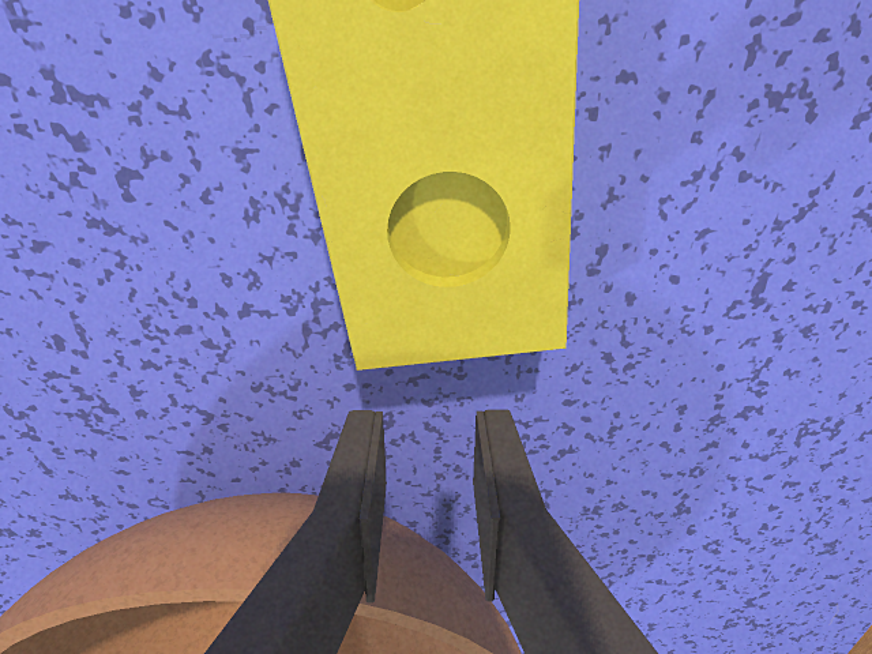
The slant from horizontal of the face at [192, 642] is 42°.
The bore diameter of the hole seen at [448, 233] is 2.8 cm.
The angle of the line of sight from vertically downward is 33°.
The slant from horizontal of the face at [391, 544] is 63°.
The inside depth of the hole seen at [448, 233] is 0.5 cm.
